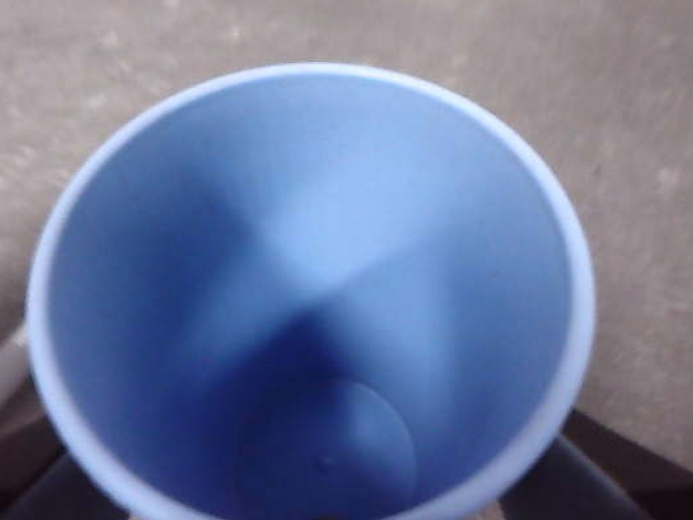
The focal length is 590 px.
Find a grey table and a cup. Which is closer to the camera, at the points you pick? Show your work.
Grey table: pixel (46, 59), depth ≈ 45.9 cm
Cup: pixel (307, 322), depth ≈ 14.6 cm
Comparison: 14.6 < 45.9
Closer to the camera: cup
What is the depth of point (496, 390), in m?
0.097
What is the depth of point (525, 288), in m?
0.091
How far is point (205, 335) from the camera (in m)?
0.129
